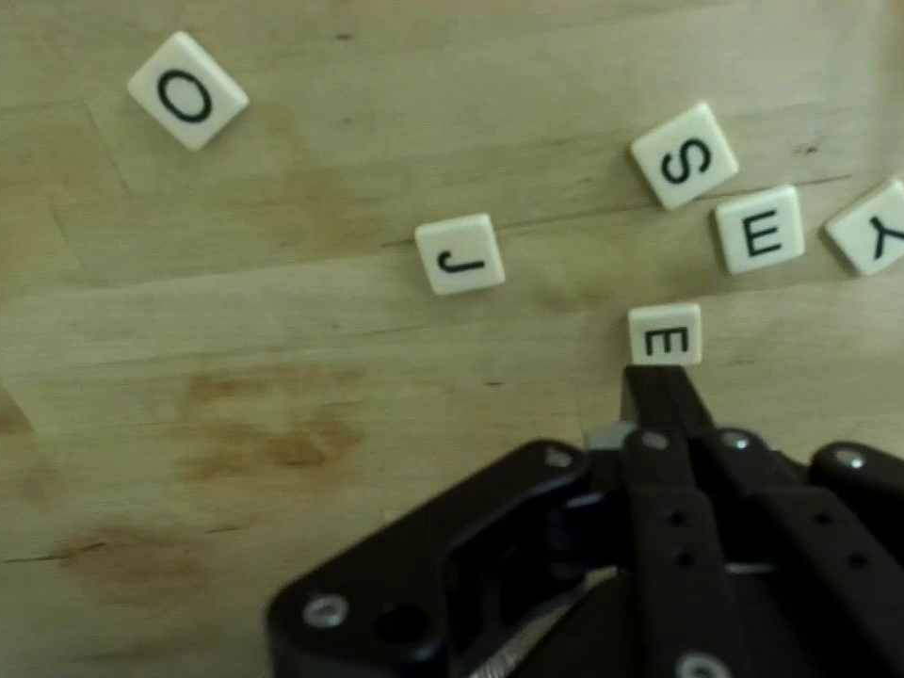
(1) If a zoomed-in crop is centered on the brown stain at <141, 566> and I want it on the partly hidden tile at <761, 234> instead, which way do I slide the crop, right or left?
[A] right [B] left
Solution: A
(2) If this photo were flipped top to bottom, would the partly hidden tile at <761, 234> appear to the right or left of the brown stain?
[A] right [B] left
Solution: A
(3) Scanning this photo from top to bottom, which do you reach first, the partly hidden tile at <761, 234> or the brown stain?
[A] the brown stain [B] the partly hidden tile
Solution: B
